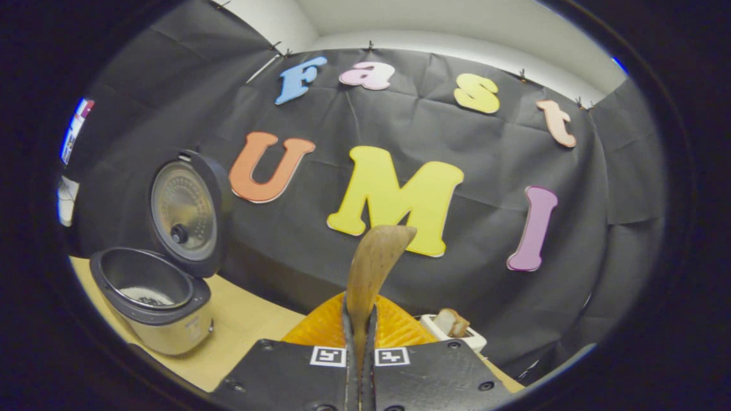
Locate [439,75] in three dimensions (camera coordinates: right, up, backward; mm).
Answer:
(325, 640, -700)

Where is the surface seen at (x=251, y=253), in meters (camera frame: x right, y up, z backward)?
(-0.378, -0.178, -0.604)

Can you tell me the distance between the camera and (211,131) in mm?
707

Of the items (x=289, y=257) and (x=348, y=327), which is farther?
(x=289, y=257)

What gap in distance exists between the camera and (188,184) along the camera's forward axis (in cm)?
25.9

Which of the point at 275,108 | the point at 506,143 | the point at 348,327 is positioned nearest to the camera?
the point at 348,327

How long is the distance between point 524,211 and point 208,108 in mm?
1356

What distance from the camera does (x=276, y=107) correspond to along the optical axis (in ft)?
2.503

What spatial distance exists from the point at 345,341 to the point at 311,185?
60.4 cm

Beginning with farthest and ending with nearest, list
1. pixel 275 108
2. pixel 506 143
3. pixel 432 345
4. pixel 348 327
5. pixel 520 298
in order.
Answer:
1. pixel 275 108
2. pixel 506 143
3. pixel 520 298
4. pixel 348 327
5. pixel 432 345

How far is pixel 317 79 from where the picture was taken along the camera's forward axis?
2.572ft

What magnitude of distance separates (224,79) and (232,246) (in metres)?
0.963

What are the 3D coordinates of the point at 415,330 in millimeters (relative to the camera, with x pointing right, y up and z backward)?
(27, -71, -86)

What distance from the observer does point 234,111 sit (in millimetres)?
747

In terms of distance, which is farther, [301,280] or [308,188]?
[308,188]

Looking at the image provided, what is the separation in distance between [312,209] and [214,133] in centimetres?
65.9

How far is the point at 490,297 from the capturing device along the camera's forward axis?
494 mm

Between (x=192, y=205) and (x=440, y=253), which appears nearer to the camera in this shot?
(x=192, y=205)

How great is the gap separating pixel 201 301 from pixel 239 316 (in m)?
0.273

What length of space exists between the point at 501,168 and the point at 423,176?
272mm

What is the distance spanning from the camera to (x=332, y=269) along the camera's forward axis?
1.862 ft

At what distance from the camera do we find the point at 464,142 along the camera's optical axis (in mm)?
614

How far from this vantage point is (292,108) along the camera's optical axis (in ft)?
2.457
